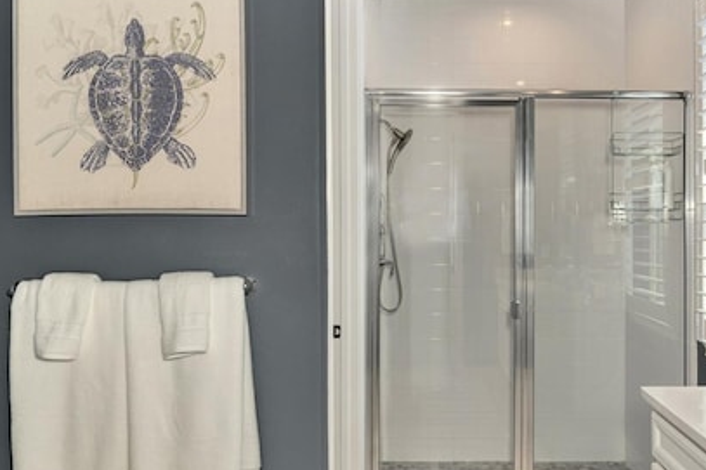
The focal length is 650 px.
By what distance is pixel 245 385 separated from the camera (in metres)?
1.70

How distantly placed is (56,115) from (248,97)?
51cm

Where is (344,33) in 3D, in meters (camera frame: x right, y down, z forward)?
(-0.03, -0.81, 2.63)

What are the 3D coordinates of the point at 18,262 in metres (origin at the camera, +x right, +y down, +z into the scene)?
(-0.88, 0.07, 1.84)

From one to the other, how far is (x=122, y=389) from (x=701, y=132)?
2266 millimetres

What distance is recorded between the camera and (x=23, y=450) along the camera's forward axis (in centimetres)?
175

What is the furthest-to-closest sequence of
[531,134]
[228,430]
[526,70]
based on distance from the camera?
[526,70]
[531,134]
[228,430]

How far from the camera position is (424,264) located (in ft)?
10.2

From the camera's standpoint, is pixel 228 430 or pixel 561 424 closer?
pixel 228 430

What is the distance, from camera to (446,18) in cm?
355

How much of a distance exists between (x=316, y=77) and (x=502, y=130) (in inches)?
59.3

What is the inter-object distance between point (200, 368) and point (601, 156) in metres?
2.17

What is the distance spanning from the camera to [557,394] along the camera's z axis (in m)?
3.07

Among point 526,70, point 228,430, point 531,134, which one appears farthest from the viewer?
point 526,70

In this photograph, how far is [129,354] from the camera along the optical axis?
1.70 m

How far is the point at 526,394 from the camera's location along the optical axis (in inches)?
116

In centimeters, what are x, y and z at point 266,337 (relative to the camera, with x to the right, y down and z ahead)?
(-22, 27, 175)

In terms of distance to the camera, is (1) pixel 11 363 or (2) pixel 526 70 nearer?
(1) pixel 11 363

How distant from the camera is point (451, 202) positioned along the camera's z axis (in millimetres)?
3097

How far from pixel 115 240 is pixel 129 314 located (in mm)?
226

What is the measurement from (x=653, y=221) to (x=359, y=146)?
4.70 ft

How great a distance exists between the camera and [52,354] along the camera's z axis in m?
1.70
